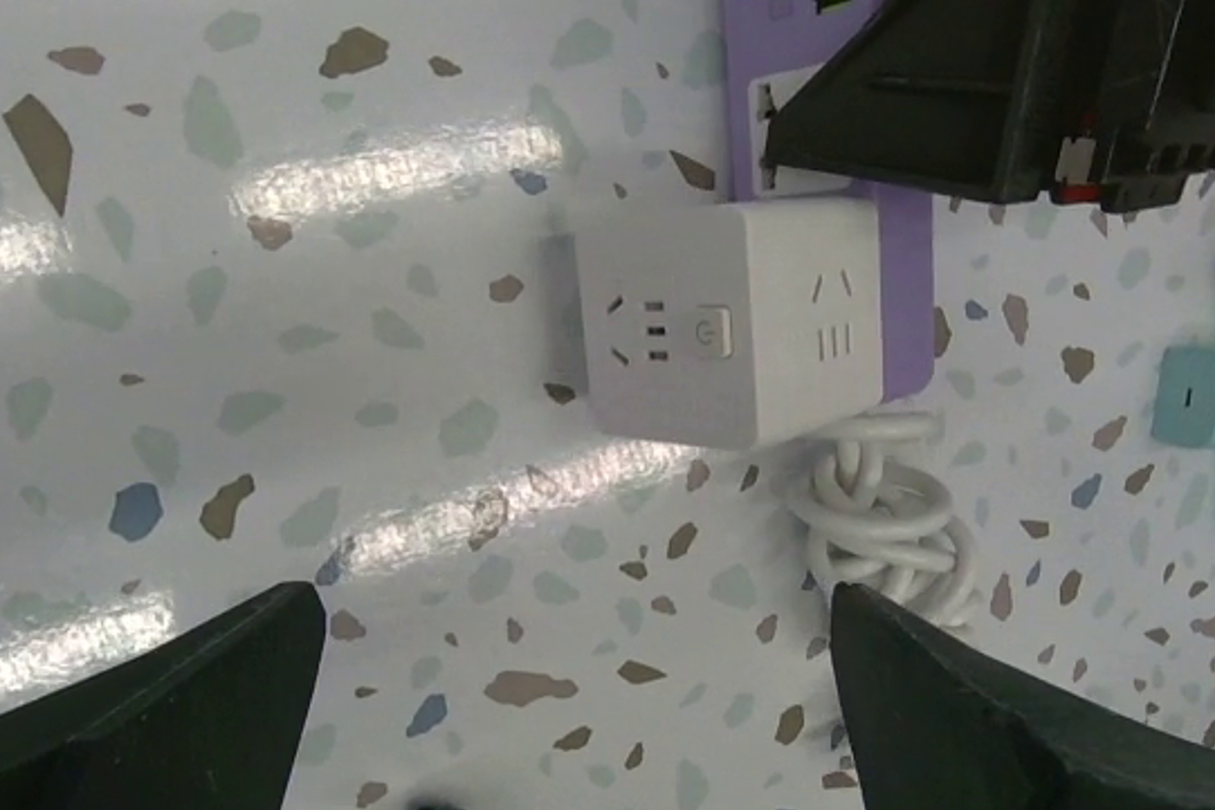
Question: Is the white plug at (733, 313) too wide for a parallel gripper with a 0.15 m stroke?
Answer: no

Question: Which way in the image, up or down, should the robot move the white plug to put it at the purple power strip?
Answer: up

